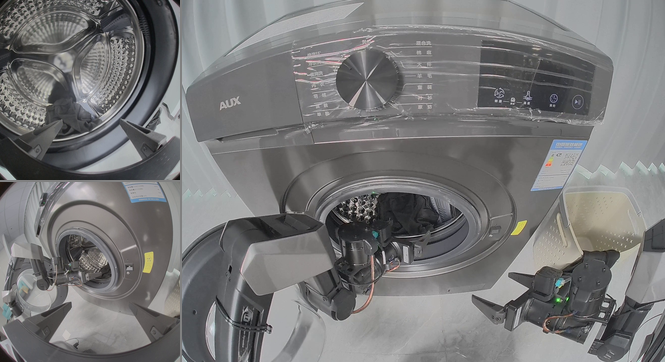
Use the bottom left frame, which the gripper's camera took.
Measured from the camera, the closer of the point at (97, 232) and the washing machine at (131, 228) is the washing machine at (131, 228).
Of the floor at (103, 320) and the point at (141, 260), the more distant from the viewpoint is the floor at (103, 320).
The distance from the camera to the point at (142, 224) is 63 mm.
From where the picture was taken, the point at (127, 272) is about 153 mm away.
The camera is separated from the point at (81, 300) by 714 mm.
